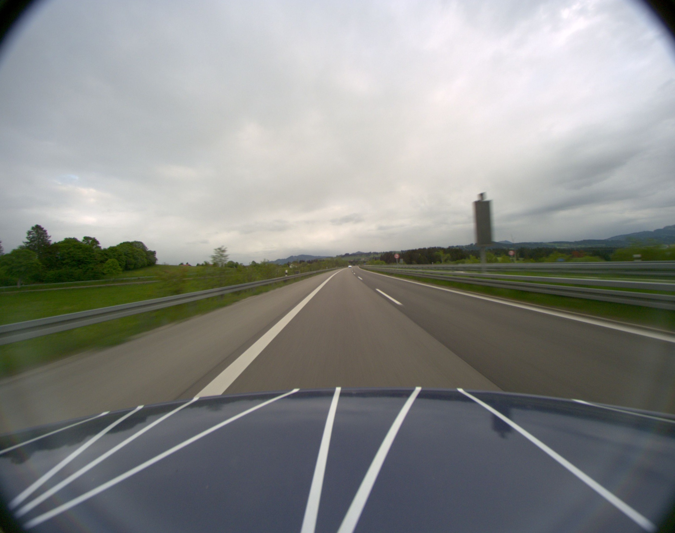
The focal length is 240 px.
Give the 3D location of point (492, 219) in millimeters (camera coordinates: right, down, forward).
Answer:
(8999, -2911, 13903)

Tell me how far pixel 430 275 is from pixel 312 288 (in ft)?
30.4

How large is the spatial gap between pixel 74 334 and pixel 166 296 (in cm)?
1522

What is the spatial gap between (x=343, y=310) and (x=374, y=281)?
15169 millimetres

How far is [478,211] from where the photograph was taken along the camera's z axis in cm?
1377

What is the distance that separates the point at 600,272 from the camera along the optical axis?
904 cm

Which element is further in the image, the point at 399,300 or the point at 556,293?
the point at 399,300

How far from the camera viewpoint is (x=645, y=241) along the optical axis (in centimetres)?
2235

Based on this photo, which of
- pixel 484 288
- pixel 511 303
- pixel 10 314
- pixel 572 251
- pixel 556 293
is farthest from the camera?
pixel 10 314

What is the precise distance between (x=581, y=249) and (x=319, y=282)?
125 ft

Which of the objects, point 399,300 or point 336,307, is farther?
point 399,300

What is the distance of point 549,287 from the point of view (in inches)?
330

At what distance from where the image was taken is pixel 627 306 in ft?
18.7

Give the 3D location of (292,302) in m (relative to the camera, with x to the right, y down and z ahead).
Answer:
(-2.19, 1.57, 11.24)

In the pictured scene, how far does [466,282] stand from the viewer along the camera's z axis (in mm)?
13121

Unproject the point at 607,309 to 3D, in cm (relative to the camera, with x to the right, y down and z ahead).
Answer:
(706, 105, 623)

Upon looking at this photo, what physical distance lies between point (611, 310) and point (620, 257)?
96.6 ft

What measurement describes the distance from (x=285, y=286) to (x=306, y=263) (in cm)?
5691

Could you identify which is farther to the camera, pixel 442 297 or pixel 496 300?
pixel 442 297

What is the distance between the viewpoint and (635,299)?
18.1 ft

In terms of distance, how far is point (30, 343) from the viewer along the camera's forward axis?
4.04 meters

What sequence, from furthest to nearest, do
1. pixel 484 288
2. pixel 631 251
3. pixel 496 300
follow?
pixel 631 251, pixel 484 288, pixel 496 300

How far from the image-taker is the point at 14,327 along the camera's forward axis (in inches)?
2746
